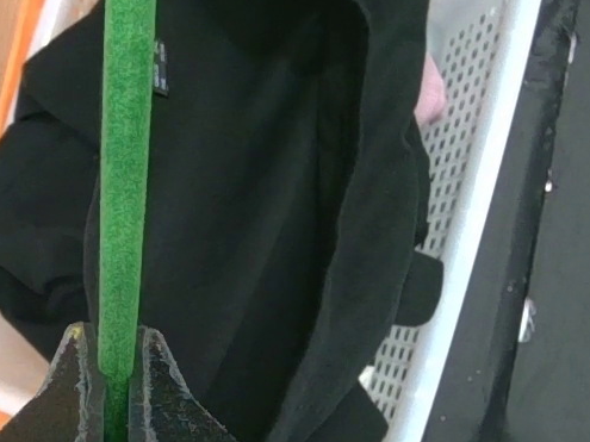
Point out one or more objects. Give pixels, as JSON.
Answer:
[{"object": "thin green hanger", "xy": [129, 82]}]

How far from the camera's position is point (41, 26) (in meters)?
0.448

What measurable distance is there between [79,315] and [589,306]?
0.308 meters

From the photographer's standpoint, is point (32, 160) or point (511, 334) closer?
point (32, 160)

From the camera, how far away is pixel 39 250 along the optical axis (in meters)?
0.392

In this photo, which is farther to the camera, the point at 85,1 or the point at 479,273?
the point at 479,273

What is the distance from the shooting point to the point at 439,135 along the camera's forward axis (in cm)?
49.4

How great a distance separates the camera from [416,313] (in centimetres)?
40.3

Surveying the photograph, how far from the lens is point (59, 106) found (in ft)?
1.278

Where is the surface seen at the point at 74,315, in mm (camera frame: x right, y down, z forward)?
(-118, 50, 401)

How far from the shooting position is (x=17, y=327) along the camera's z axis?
16.15 inches

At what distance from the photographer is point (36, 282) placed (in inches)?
15.85

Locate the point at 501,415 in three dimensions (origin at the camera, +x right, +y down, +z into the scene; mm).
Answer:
(121, 119, 504)

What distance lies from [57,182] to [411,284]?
0.609 feet

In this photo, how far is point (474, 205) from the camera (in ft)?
1.386

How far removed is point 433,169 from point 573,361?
0.144 m

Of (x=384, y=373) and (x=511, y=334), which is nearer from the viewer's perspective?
(x=384, y=373)

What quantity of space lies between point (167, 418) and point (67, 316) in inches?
12.86
